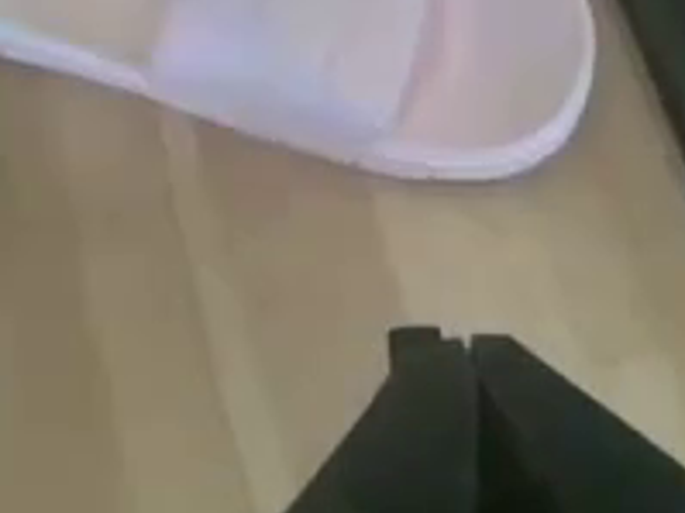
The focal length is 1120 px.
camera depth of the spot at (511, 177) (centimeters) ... 36.0
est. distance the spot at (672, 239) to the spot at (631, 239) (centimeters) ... 1.3
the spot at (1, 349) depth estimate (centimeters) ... 34.4
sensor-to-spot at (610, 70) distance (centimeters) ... 37.0
